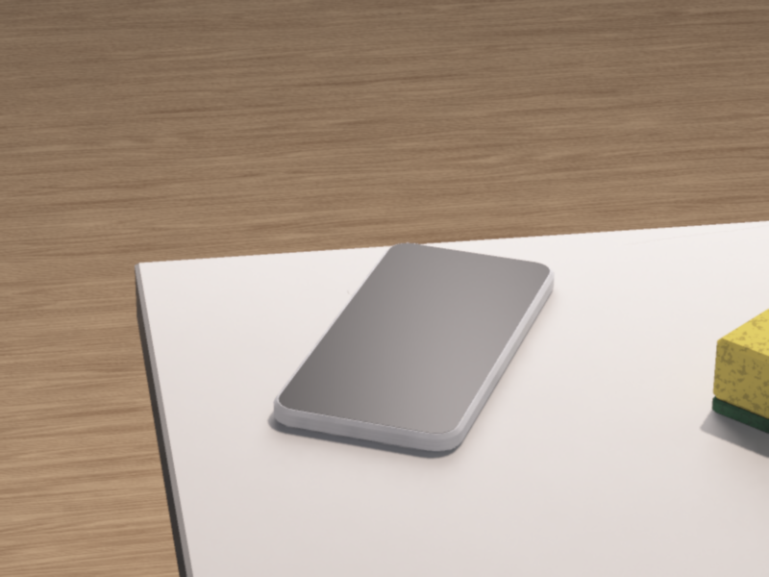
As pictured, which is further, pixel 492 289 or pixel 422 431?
pixel 492 289

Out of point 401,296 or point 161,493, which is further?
point 161,493

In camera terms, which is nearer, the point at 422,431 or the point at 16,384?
the point at 422,431

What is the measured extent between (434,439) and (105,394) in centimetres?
131.3

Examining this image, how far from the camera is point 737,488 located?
920 mm

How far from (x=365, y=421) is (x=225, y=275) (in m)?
0.153

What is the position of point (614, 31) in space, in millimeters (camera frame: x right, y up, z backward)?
(283, 316, -3035)

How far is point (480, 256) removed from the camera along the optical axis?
42.23 inches

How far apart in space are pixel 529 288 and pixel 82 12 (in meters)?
2.107

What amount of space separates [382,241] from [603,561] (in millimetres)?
1638

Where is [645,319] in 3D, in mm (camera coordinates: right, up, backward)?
(110, -13, -1039)

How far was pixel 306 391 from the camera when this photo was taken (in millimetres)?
965

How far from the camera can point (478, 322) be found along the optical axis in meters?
1.018

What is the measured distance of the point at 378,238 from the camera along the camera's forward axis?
251.2 centimetres

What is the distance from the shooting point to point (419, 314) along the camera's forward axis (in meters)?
1.024

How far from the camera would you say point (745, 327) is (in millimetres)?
964

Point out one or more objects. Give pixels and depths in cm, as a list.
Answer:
- phone (416, 348): 99.7 cm

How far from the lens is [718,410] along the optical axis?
96.7cm
